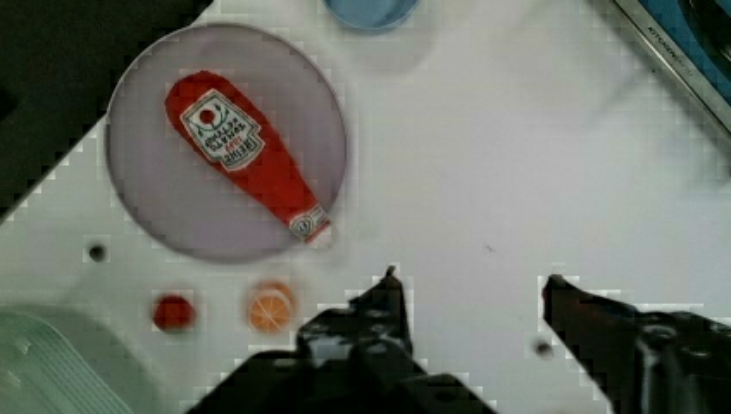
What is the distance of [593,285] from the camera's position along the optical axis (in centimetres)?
56.3

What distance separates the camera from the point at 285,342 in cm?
56.0

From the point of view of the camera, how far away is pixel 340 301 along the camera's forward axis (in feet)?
1.838

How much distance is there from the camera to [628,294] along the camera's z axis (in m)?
0.562
